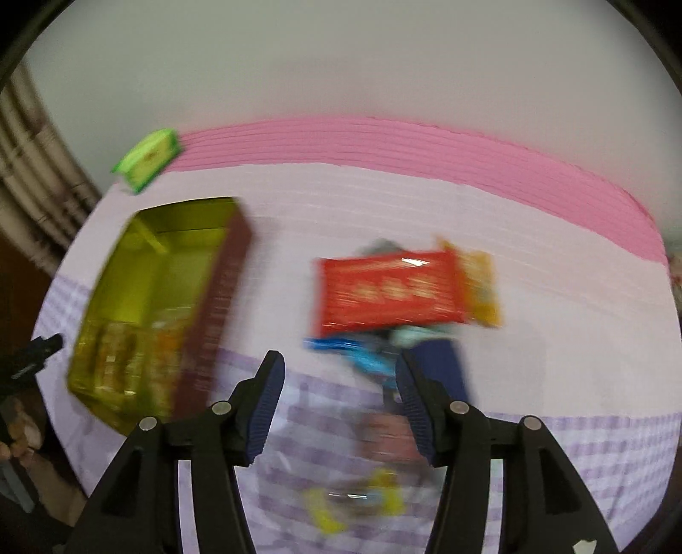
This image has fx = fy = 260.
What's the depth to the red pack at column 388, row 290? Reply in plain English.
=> Close to 17.6 cm.
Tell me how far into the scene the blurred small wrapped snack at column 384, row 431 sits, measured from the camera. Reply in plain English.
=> About 14.6 cm.
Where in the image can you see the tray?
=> column 141, row 273
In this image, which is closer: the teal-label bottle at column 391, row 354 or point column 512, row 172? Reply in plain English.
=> I don't see a teal-label bottle.
